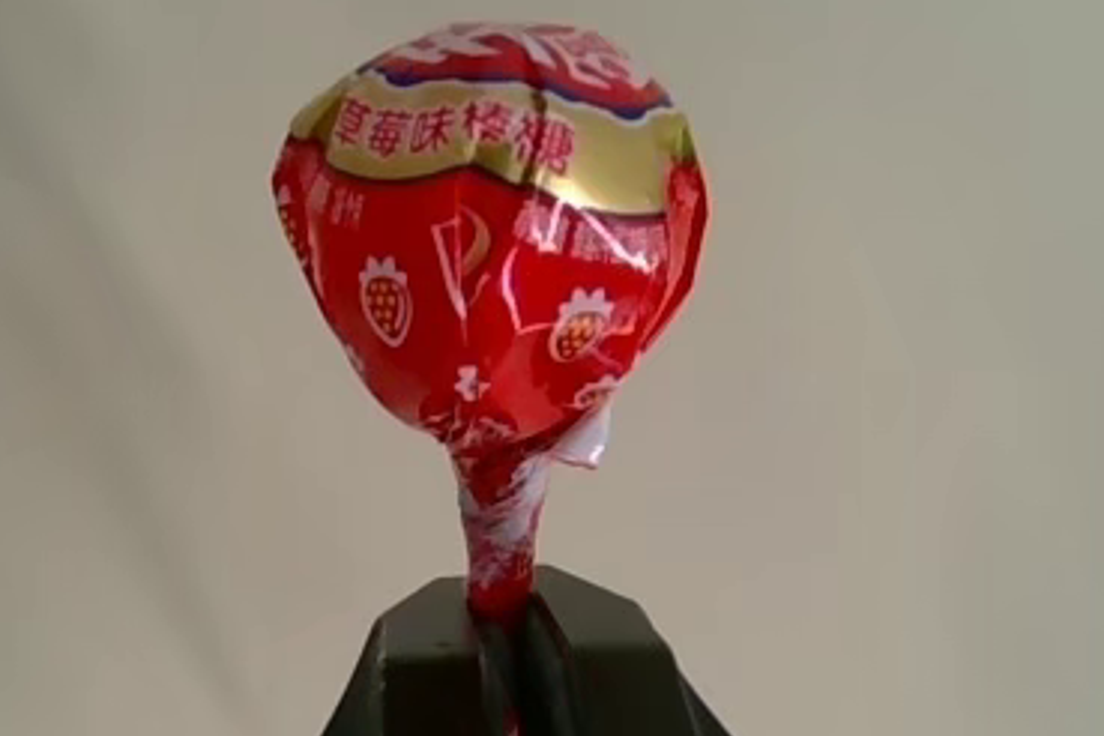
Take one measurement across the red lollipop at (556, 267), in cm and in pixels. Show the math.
Actual size ≈ 2.7 cm
Opposite edges: (359, 376), (706, 186)
Size in the image = √((706 - 359)² + (376 - 186)²) = 396 px
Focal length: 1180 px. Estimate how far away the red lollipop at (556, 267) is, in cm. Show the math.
Distance = focal length · actual size / size in the image = 1180 · 2.7 / 396 = 8.0 cm
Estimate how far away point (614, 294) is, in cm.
7.7
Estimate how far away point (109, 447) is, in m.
0.150
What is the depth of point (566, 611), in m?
0.086
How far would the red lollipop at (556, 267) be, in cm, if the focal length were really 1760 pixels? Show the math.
Distance = focal length · actual size / size in the image = 1760 · 2.7 / 396 = 12.0 cm
